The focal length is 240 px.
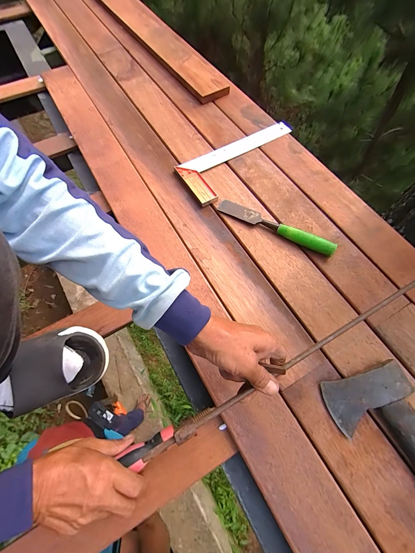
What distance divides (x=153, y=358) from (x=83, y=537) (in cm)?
255.7

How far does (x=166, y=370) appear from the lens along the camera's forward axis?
2669 mm

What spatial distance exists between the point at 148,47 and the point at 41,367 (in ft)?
2.996

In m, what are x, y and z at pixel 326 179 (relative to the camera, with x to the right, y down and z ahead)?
(0.253, -0.206, 0.508)

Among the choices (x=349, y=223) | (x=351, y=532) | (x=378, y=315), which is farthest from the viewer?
(x=349, y=223)

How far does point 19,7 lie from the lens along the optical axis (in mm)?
904

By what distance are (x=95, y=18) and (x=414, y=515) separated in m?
1.471

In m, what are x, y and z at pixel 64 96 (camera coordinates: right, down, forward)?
(-0.394, -0.497, 0.659)

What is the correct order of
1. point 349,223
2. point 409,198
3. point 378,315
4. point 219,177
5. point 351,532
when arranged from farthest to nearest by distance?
1. point 409,198
2. point 219,177
3. point 349,223
4. point 378,315
5. point 351,532

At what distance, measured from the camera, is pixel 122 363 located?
2228 millimetres

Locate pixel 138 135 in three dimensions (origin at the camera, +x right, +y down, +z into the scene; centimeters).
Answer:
(-17.1, -35.0, 59.5)

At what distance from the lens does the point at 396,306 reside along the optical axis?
39.7cm

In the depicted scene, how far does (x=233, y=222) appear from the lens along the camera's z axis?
47.8cm

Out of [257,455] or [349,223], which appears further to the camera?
[349,223]

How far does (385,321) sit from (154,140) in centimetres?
61.6

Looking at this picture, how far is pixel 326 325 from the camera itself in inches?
15.35

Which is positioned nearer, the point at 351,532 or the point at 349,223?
the point at 351,532

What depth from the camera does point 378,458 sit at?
0.318 meters

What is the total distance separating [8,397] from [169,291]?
12.32 inches

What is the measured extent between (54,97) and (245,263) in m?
0.709

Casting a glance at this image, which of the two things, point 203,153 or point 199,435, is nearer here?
point 199,435

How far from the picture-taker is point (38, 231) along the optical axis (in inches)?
8.40

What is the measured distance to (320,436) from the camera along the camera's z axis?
33.0 centimetres
